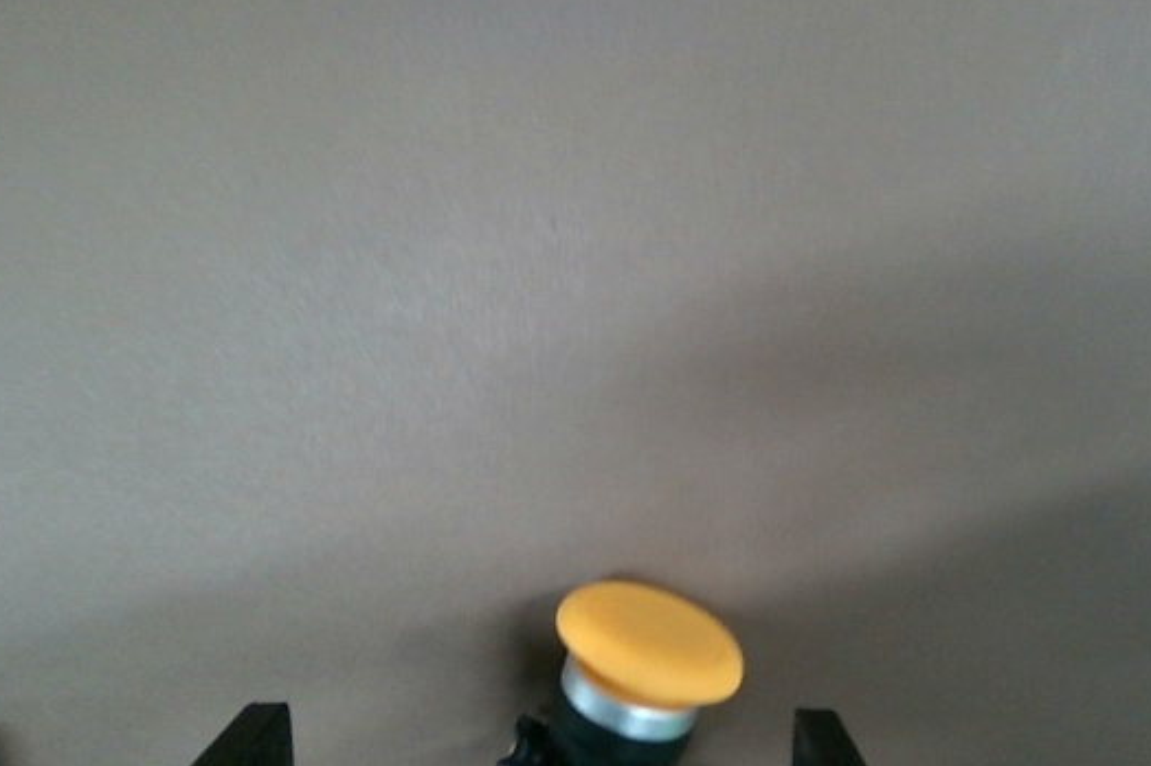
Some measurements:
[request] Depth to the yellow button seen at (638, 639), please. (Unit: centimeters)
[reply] 16.6 centimeters
